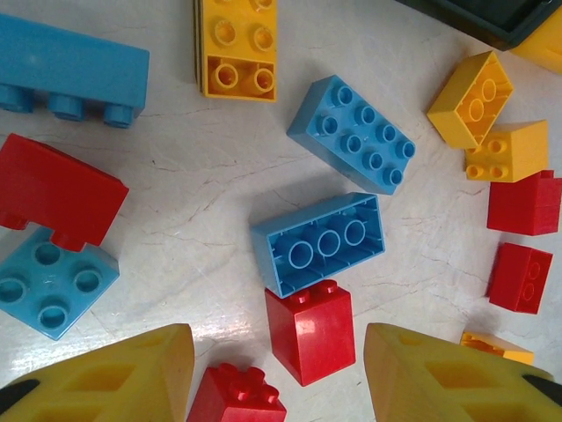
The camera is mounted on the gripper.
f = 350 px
How big is the depth gap between the surface at <432, 328> and the surface at <113, 347> (cm)?

Roughly 17.1 centimeters.

Compute the norm of the vector from the surface at <384, 161> to the surface at <119, 243>. (Unit: cm)

Roughly 13.4 centimeters.

Say the depth of the surface at <108, 170>. (Unit: cm)

Roughly 14.0 centimeters.

Straight-line distance, the surface at <432, 328> to the surface at <108, 170> (cm)?

Roughly 23.0 centimeters.

From where the camera stands, is the surface at <384, 161> or the surface at <456, 284> closer?

The surface at <384, 161>.

